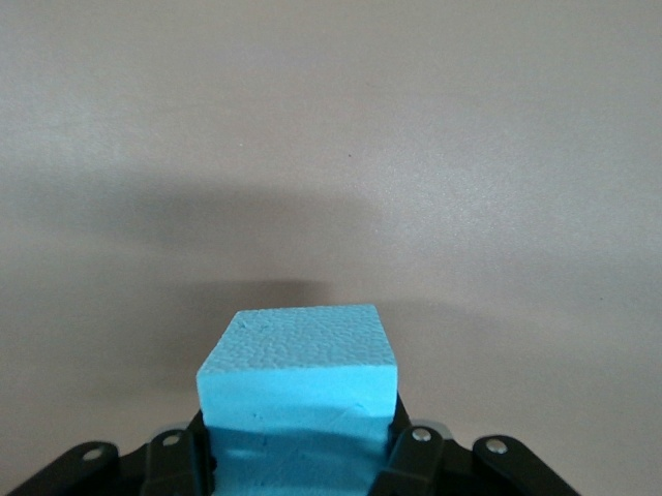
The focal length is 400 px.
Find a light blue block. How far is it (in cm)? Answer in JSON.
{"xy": [297, 382], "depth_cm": 11.5}
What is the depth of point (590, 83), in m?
0.217
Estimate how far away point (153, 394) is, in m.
0.233
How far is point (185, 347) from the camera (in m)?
0.231
